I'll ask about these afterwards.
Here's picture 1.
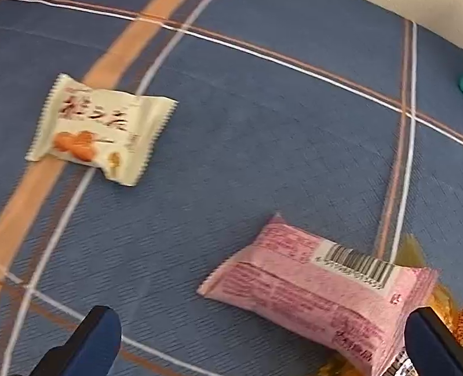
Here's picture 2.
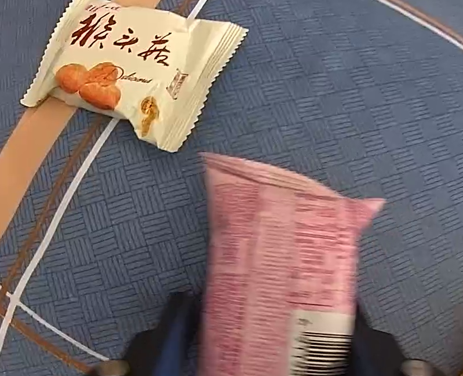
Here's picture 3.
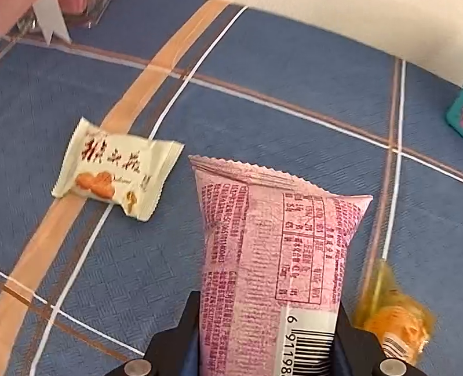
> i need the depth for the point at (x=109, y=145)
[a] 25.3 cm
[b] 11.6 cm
a
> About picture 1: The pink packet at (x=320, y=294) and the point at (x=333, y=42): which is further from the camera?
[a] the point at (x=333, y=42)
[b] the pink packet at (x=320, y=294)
a
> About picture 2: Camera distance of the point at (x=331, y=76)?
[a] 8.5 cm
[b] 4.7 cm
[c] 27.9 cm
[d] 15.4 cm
d
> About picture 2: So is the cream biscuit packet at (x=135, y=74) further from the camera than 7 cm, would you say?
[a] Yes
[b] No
a
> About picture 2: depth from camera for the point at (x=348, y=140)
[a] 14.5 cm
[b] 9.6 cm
a
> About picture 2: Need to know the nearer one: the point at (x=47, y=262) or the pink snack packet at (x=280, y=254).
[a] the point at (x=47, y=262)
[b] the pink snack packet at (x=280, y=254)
b
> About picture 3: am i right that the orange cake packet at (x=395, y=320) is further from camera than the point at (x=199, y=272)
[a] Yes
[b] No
b
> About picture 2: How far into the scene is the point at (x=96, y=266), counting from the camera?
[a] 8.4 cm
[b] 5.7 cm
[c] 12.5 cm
c
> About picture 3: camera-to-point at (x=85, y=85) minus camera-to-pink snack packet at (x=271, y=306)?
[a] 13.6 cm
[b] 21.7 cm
b
